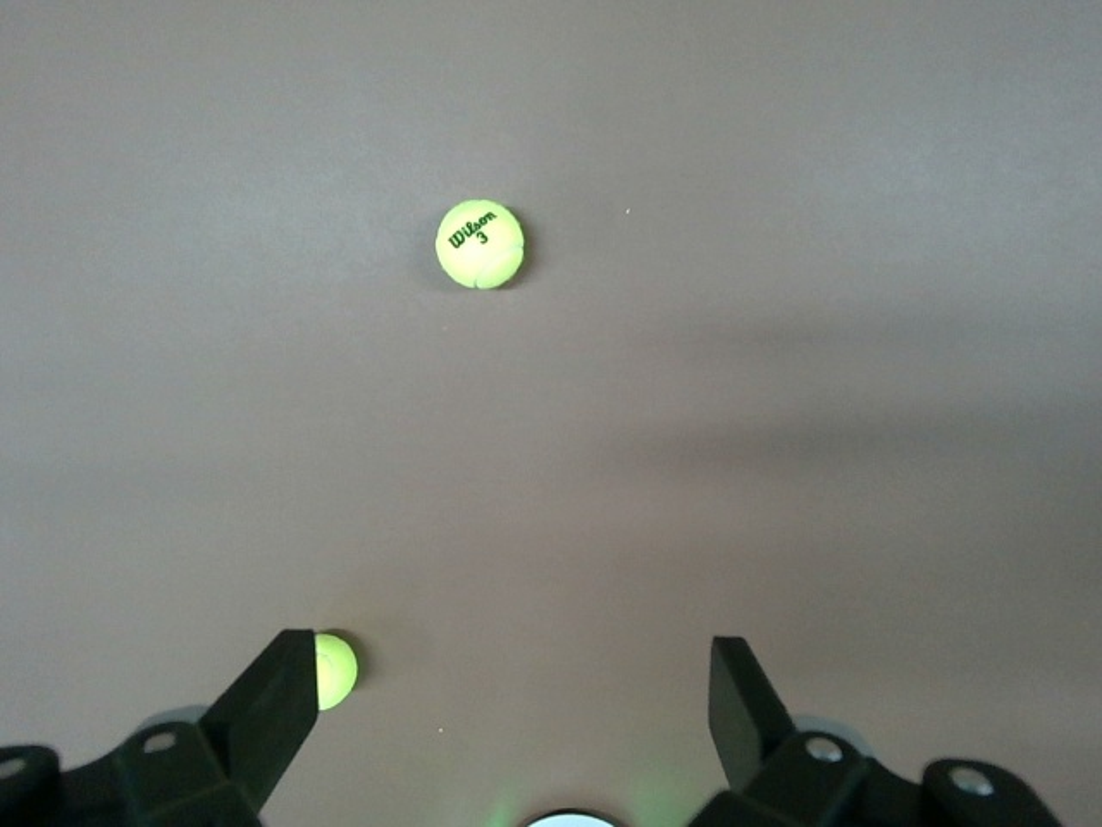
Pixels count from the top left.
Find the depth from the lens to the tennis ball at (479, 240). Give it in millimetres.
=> 500 mm.
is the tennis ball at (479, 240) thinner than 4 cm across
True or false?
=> False.
